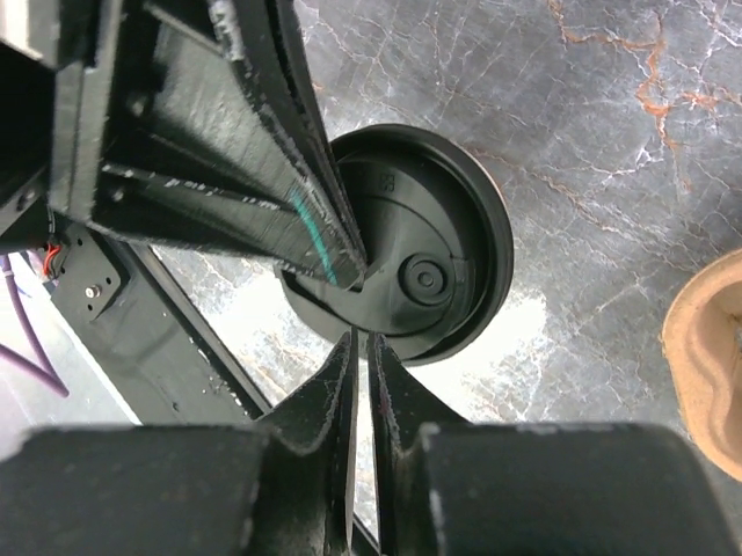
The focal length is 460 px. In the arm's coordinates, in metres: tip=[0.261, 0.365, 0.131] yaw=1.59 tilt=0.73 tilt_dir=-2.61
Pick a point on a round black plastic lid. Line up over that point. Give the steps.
Round black plastic lid: at (435, 226)
Where the gripper would land: (363, 342)
Error right in the image ≈ 0.021 m
Error up in the image ≈ 0.039 m
Image right, in the arm's axes = (cos(yaw), sin(yaw)) = (cos(1.59), sin(1.59)) = (-0.019, 1.000)
Image up, in the arm's axes = (-sin(yaw), cos(yaw)) = (-1.000, -0.019)
Move = error right * image right + error up * image up = 0.021 * (-0.019, 1.000) + 0.039 * (-1.000, -0.019) = (-0.039, 0.020) m
Goal = tip + move = (0.261, 0.365) + (-0.039, 0.020) = (0.222, 0.385) m
Distance to move = sqrt((-0.039)^2 + 0.020^2) = 0.044 m
Lined up already (within 0.02 m)? 0.044 >= 0.02, so no
